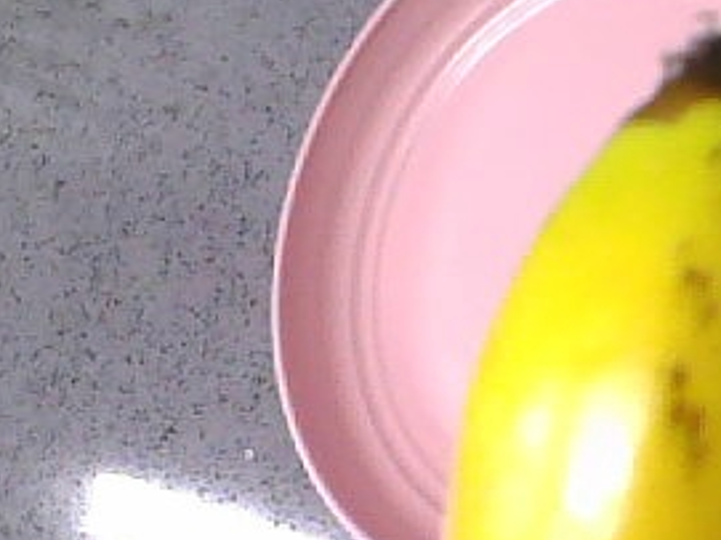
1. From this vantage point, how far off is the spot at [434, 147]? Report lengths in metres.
0.404 metres.
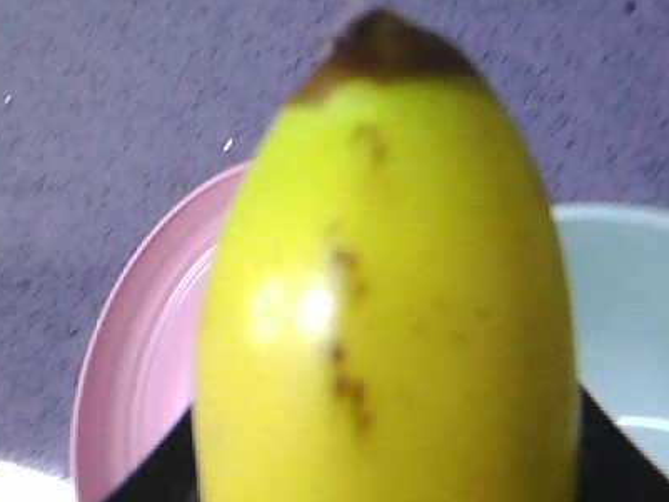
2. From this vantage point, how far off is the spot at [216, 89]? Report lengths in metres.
0.461 metres.
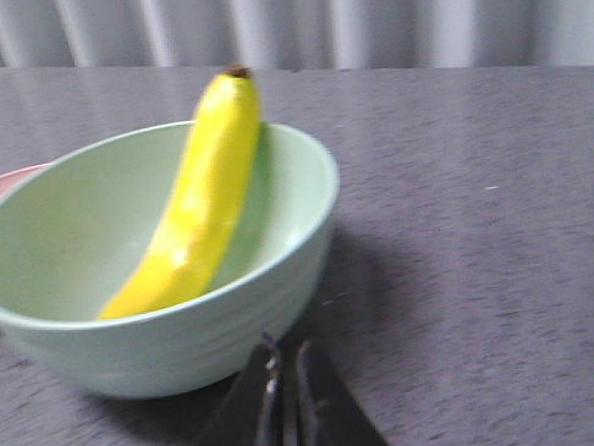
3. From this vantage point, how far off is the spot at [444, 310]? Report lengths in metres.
0.356 metres.
